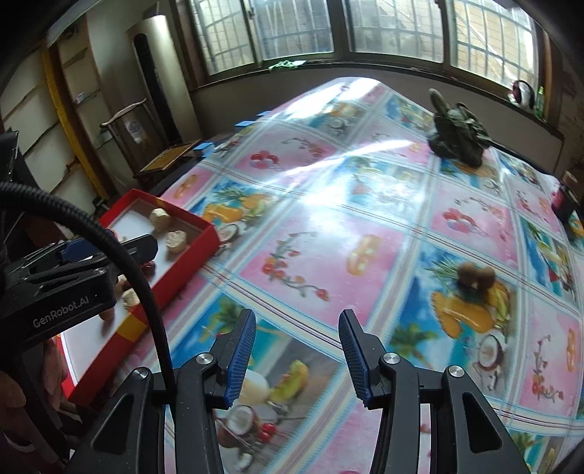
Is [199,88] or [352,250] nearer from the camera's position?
[352,250]

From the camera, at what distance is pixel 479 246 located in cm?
18.8

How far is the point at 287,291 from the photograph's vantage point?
0.196 m

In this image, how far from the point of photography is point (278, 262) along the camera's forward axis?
0.712 ft

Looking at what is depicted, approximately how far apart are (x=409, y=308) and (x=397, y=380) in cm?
12.0

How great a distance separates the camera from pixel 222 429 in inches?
4.96

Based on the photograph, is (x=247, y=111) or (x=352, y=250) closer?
(x=352, y=250)

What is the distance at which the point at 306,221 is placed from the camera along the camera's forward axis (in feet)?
0.810

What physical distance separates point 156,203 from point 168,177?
0.142 metres

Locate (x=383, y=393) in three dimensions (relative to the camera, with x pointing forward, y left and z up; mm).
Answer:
(63, -31, -46)

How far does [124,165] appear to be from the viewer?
1344 millimetres

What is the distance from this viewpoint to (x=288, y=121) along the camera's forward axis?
360 millimetres

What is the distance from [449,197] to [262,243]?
251mm

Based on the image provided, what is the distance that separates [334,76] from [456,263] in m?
1.306

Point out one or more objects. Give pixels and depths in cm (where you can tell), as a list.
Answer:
- dark green ornament [458, 137]: 27.7 cm
- tray [204, 228]

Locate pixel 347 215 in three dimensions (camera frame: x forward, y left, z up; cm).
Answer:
(24.4, -6.0, 4.9)

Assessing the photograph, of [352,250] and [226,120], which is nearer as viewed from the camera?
[352,250]

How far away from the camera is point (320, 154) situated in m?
0.335
